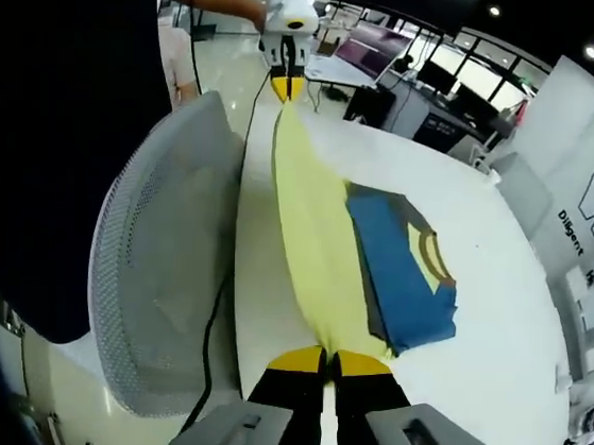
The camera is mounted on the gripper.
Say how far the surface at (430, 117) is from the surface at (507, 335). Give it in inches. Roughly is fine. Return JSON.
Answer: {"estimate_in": 84}
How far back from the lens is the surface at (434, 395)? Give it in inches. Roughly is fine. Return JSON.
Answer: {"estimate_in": 9}
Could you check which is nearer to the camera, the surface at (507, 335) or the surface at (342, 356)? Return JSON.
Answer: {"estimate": "surface at (342, 356)"}
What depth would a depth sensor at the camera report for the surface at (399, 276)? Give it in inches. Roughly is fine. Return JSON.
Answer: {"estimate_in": 14}
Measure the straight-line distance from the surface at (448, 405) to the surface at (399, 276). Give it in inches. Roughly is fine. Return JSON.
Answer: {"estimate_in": 10}
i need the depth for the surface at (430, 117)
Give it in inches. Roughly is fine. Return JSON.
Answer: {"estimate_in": 70}
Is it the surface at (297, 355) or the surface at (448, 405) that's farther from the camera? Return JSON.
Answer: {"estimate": "surface at (448, 405)"}
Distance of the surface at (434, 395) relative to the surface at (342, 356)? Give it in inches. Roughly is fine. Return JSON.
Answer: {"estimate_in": 12}
